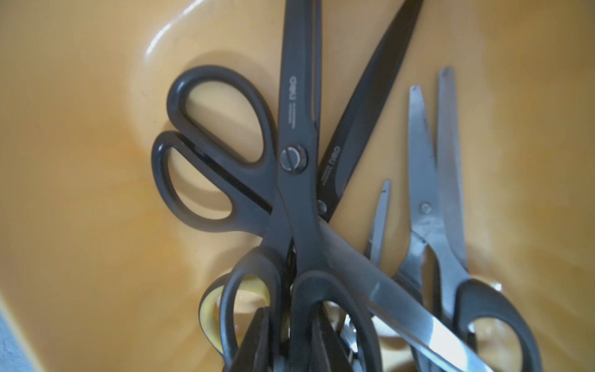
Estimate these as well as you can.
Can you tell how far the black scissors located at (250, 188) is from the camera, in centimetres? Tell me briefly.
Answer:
Looks like 10 cm.
